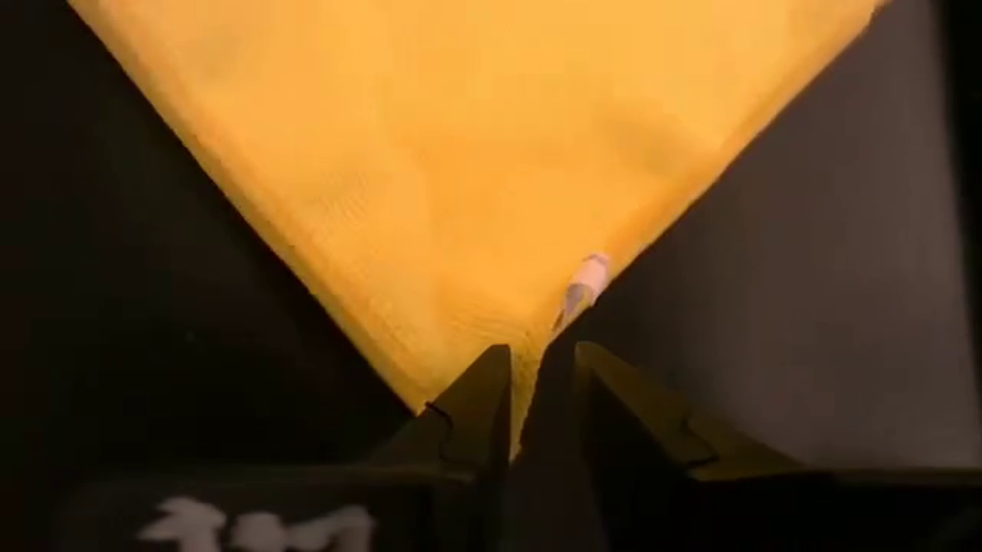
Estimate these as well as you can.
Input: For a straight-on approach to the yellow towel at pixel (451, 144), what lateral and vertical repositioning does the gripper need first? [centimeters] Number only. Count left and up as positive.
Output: [+2.2, +4.2]
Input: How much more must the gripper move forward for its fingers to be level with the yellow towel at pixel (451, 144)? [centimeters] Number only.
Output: 4.4
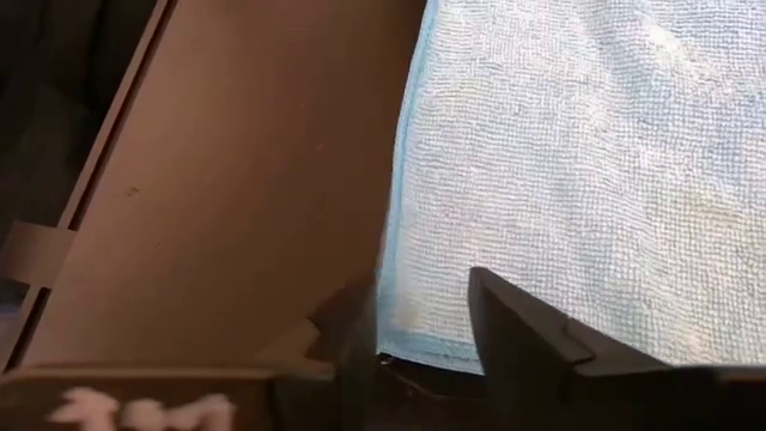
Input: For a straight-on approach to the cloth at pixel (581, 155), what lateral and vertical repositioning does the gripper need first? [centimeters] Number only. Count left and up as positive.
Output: [-6.4, +2.7]
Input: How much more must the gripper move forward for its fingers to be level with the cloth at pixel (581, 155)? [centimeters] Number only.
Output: 4.9
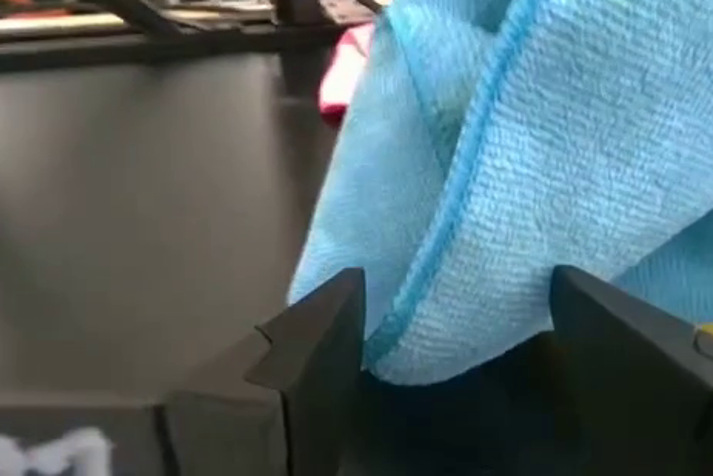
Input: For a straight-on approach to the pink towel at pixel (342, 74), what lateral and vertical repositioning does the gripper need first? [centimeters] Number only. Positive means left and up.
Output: [+6.8, +0.6]
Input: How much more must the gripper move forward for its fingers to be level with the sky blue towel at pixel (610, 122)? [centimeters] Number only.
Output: 0.6
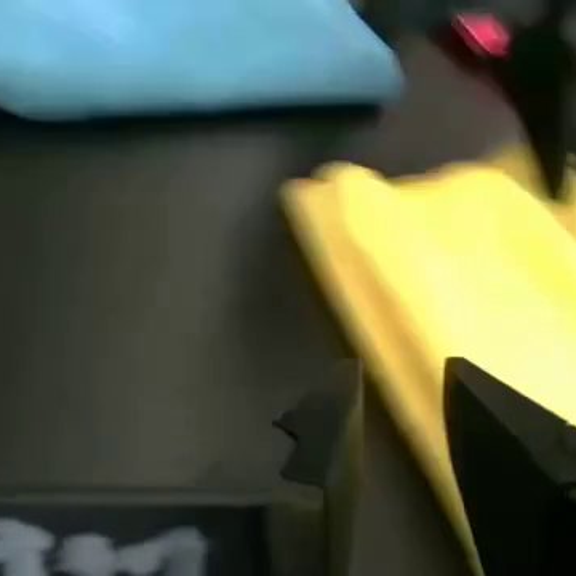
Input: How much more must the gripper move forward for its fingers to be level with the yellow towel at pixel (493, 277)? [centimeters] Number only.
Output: 10.0
